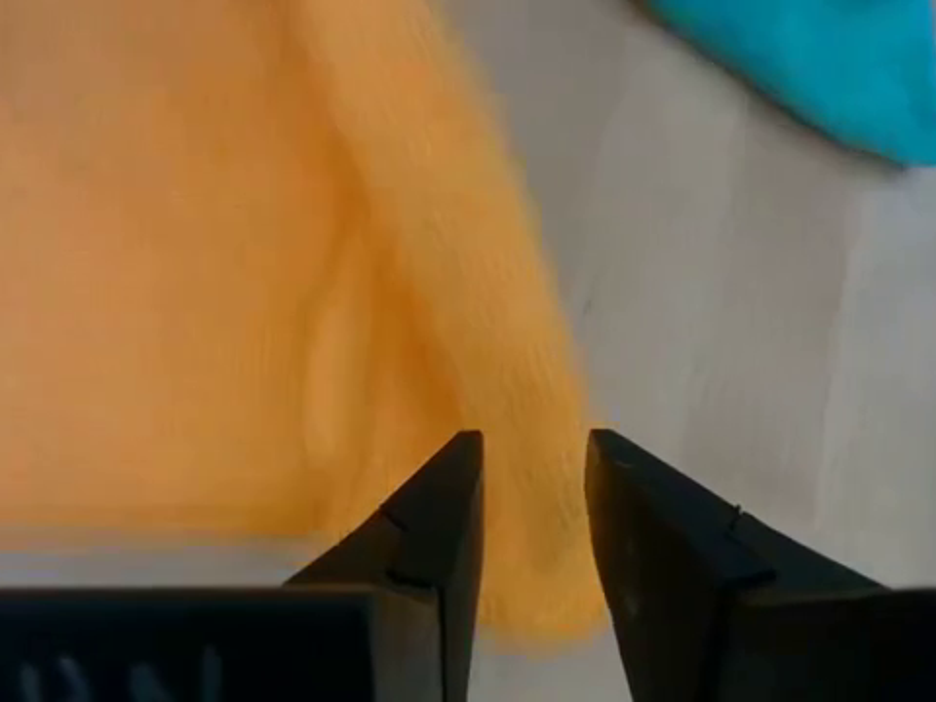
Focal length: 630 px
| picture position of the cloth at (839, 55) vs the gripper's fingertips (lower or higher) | higher |
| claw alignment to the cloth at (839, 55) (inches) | right 4; up 3 |
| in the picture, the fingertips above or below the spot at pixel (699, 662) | above |
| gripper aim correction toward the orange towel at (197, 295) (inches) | left 3; up 1 |
